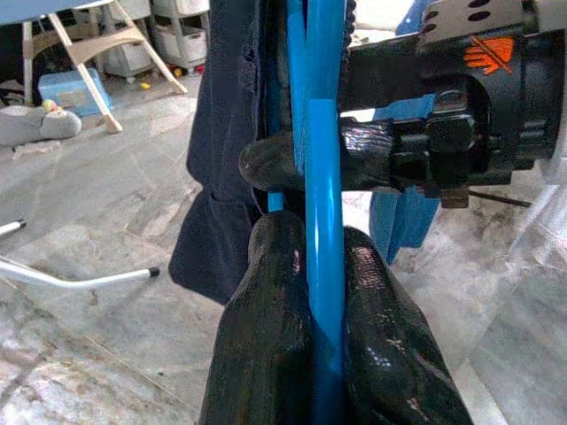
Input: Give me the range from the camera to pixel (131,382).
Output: roughly 79.2 cm
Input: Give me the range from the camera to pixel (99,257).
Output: roughly 107.6 cm
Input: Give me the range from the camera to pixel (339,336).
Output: roughly 6.2 cm
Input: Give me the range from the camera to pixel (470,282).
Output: roughly 100.4 cm
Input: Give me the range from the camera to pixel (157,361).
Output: roughly 82.8 cm
